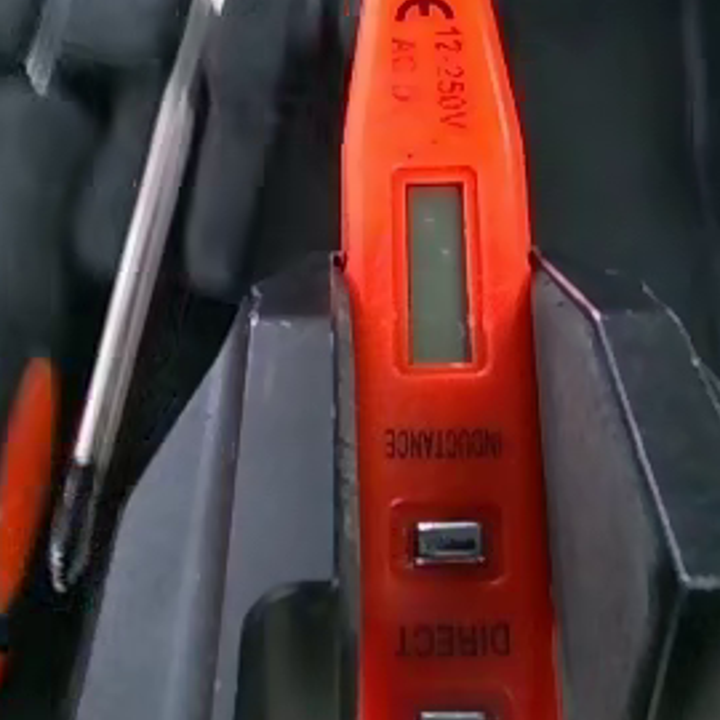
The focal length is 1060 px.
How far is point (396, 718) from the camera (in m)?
0.083
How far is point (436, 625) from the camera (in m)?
0.084
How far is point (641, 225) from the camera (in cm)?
15.6
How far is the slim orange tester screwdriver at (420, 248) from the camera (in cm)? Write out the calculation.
Actual size ≈ 1.6 cm
Edge pixels: (344, 251), (528, 246)
Size in pixels = √((528 − 344)² + (251 − 246)²) = 184 px
Distance from the camera = focal length × actual size / size in pixels = 1060 × 1.6 / 184 = 9.2 cm
